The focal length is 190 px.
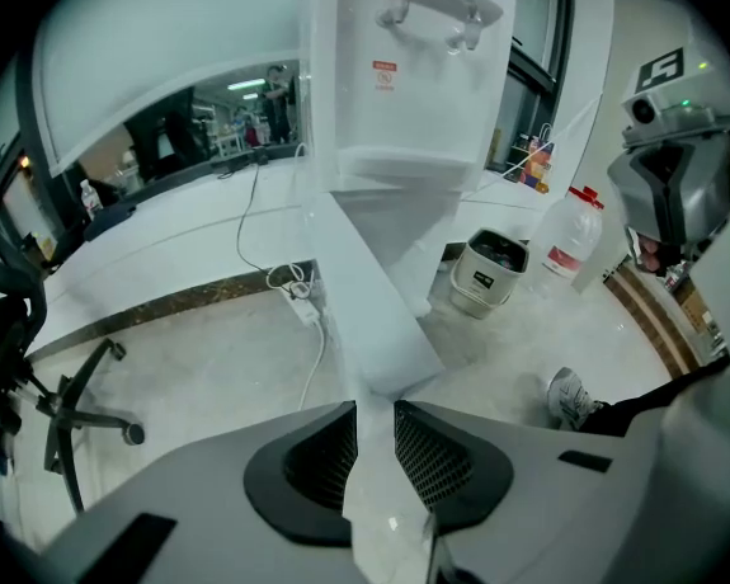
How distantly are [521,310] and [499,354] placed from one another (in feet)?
0.903

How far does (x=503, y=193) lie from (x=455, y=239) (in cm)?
30.3

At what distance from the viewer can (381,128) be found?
23.0 cm

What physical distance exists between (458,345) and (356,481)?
0.451m

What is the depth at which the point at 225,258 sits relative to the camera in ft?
1.748

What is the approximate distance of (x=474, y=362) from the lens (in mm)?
485

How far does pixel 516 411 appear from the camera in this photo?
372 millimetres

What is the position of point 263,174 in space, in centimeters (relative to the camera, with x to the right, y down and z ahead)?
(-26.7, -31.1, 43.5)

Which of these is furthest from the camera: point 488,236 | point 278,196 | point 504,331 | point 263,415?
point 488,236

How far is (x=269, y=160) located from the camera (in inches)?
20.38

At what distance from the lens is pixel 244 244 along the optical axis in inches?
20.85

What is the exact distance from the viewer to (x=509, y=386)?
426 mm

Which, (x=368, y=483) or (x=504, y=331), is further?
(x=504, y=331)

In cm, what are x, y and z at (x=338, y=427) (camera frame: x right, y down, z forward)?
(-1.4, 6.7, 8.2)

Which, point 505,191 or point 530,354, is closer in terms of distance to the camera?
point 530,354

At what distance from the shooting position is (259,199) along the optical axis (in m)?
0.468

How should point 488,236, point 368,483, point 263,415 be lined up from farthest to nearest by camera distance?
point 488,236
point 263,415
point 368,483

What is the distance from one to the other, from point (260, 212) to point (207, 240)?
18.9 cm

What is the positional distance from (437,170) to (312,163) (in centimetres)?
18.2

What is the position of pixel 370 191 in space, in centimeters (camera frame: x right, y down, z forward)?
(0.7, -15.5, 27.7)

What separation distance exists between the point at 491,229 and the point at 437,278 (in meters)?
0.290

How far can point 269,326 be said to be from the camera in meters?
0.550
